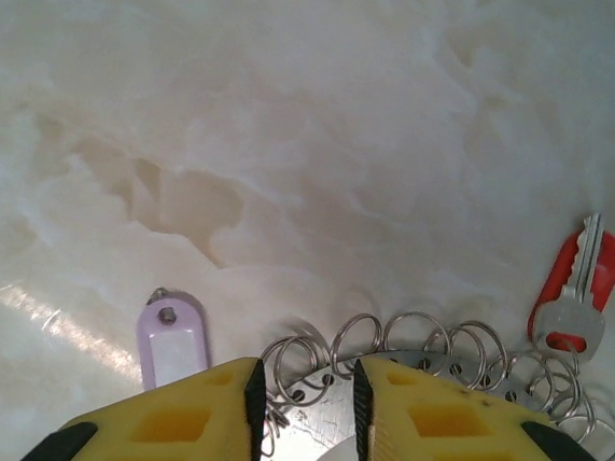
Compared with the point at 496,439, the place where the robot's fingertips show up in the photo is higher.
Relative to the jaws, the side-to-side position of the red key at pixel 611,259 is 10.7 cm right.
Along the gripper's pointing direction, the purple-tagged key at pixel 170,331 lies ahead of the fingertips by 4.6 cm.
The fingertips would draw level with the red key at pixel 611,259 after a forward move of 5.9 cm.
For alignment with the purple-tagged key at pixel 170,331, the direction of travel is left.
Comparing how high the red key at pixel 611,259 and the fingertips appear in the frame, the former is higher.
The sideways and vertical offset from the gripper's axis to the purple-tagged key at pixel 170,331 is 4.8 cm left and 2.6 cm down.
